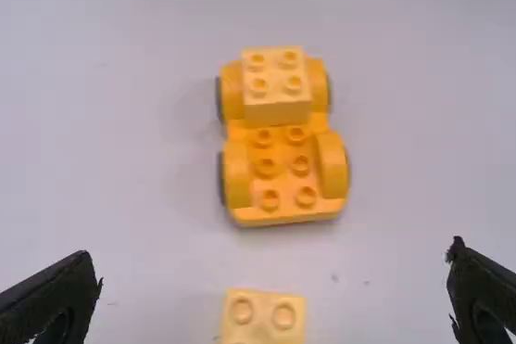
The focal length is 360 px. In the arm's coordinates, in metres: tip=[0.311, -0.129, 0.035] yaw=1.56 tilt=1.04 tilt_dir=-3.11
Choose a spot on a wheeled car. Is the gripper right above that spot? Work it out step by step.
Wheeled car: pixel (282, 135)
Spot straight below the gripper: (283, 301)
Error right in the picture ≈ 0.001 m
Error up in the picture ≈ 0.075 m
Picture right, in the arm's axes = (cos(yaw), sin(yaw)) = (cos(1.56), sin(1.56)) = (0.011, 1.000)
Picture up, in the arm's axes = (-sin(yaw), cos(yaw)) = (-1.000, 0.011)
Move = error right * picture right + error up * picture up = 0.001 * (0.011, 1.000) + 0.075 * (-1.000, 0.011) = (-0.075, 0.002) m
Goal = tip + move = (0.311, -0.129) + (-0.075, 0.002) = (0.236, -0.127) m
Distance to move = sqrt((-0.075)^2 + 0.002^2) = 0.075 m
Lined up (within 0.02 m)? 0.075 >= 0.02, so no
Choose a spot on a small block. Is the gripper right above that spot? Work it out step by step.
Small block: pixel (263, 324)
Spot straight below the gripper: (283, 301)
Error right in the picture ≈ -0.007 m
Error up in the picture ≈ -0.008 m
Picture right, in the arm's axes = (cos(yaw), sin(yaw)) = (cos(1.56), sin(1.56)) = (0.011, 1.000)
Picture up, in the arm's axes = (-sin(yaw), cos(yaw)) = (-1.000, 0.011)
Move = error right * picture right + error up * picture up = -0.007 * (0.011, 1.000) + (-0.008) * (-1.000, 0.011) = (0.008, -0.007) m
Goal = tip + move = (0.311, -0.129) + (0.008, -0.007) = (0.319, -0.136) m
Distance to move = sqrt(0.008^2 + (-0.007)^2) = 0.011 m
Lined up (within 0.02 m)? 0.011 < 0.02, so yes
